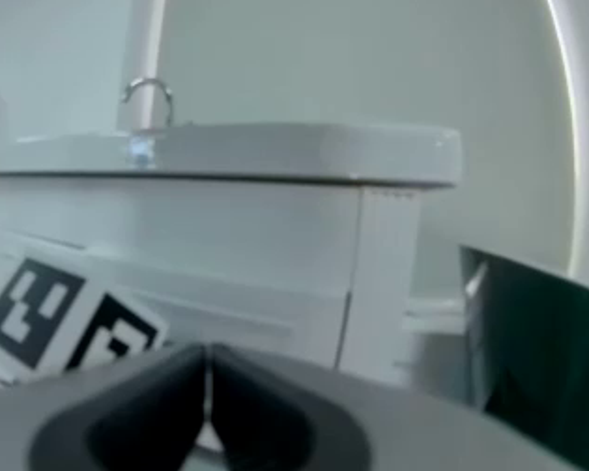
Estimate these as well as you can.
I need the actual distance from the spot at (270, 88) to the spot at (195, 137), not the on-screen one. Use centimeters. 73.0
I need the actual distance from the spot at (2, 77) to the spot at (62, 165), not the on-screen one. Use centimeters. 147.4
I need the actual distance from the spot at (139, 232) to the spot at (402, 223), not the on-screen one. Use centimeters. 26.2
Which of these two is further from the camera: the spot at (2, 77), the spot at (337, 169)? spot at (2, 77)
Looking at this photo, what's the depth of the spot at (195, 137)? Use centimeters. 24.5
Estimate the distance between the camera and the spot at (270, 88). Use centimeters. 86.4
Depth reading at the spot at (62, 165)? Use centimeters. 25.5
